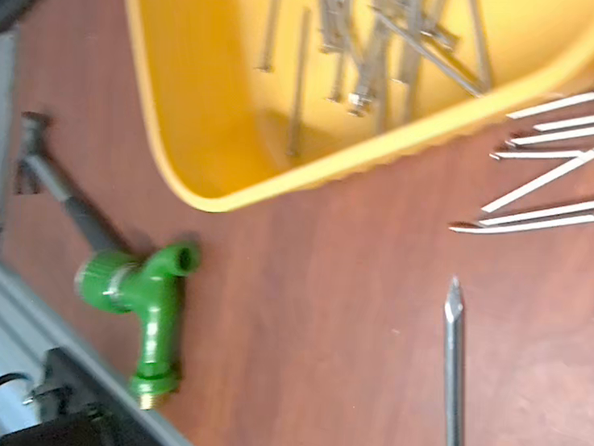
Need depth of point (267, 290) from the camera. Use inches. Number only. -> 13.4
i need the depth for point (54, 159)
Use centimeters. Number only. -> 52.9
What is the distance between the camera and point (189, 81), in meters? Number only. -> 0.331
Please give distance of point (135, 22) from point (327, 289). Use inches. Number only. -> 6.6
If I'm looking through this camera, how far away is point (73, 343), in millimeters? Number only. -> 526
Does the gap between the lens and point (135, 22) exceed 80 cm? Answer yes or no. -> No
